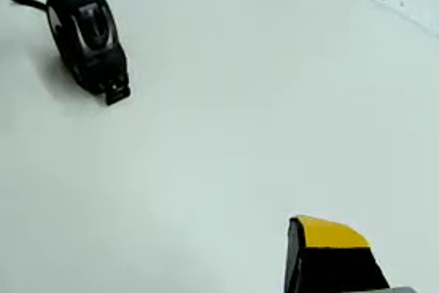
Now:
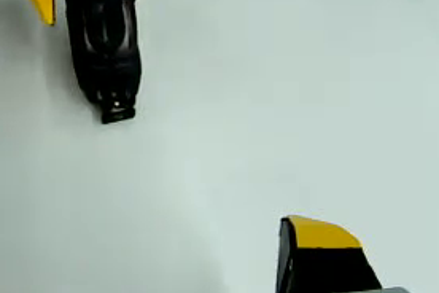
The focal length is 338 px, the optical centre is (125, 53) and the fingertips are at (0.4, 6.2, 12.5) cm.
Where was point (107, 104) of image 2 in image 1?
[107, 89]
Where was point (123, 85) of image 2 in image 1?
[115, 72]
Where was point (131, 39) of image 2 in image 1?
[113, 34]
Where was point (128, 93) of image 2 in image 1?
[121, 77]
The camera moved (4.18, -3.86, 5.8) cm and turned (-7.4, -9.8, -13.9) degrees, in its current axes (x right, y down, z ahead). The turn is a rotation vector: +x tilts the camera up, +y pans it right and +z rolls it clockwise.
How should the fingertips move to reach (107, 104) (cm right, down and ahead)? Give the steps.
Match in image 1: (107, 89)
Lens distortion: small
With the camera's turn undone = (107, 89) rotated by (7.4, 9.8, 13.9) degrees = (162, 47)
Disparity in y = 47 - 104 = -57 px
Pixels from centre = 47 - 53 = -6 px
Depth = (focal length × move down - pixels from centre × move ahead) / disparity = (338 × (-3.86) - (-6) × 5.8) / (-57) = (-1304.68 - (-34.8)) / (-57) = -1269.88 / (-57) = 22.3 cm
Right of the camera = (x - centre x) × depth / focal length = (107 - 125) × 22.3 / 338 = -1.2 cm
Down from the camera = (y - centre y) × depth / focal length = (104 - 53) × 22.3 / 338 = 3.4 cm
From the fingertips = (right, down, depth) - fingertips = (-1.2, 3.4, 22.3) - (0.4, 6.2, 12.5) = (-1.6, -2.8, 9.8) cm
Is that point where the fingertips would close? no
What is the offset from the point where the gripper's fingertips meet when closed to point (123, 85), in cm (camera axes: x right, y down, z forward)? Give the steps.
Match in image 1: (115, 72)
Lens distortion: small
With the camera's turn undone = (115, 72) rotated by (7.4, 9.8, 13.9) degrees = (174, 33)
Disparity in y = 33 - 85 = -52 px
Pixels from centre = 33 - 53 = -20 px
Depth = (focal length × move down - pixels from centre × move ahead) / disparity = (338 × (-3.86) - (-20) × 5.8) / (-52) = (-1304.68 - (-116)) / (-52) = -1188.68 / (-52) = 22.9 cm
Right of the camera = (x - centre x) × depth / focal length = (123 - 125) × 22.9 / 338 = -0.1 cm
Down from the camera = (y - centre y) × depth / focal length = (85 - 53) × 22.9 / 338 = 2.2 cm
From the fingertips = (right, down, depth) - fingertips = (-0.1, 2.2, 22.9) - (0.4, 6.2, 12.5) = (-0.5, -4.0, 10.4) cm
Is that point where the fingertips would close? no
